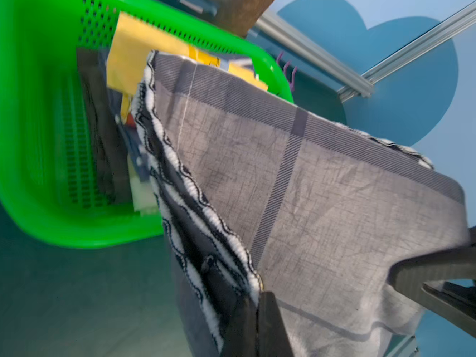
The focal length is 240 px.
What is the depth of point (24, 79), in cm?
20.5
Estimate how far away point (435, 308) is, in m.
0.134
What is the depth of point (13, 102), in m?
0.183
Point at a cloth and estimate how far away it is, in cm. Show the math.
Position in the image: (109, 153)
Endpoints: (91, 50), (117, 203)
Size in pixels = √((117 - 91)² + (203 - 50)²) = 155 px
True size ≈ 17.8 cm
Depth = focal length × true size / size in pixels = 240 × 17.8 / 155 = 27.6 cm
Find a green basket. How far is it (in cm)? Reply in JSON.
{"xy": [54, 10], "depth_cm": 24.3}
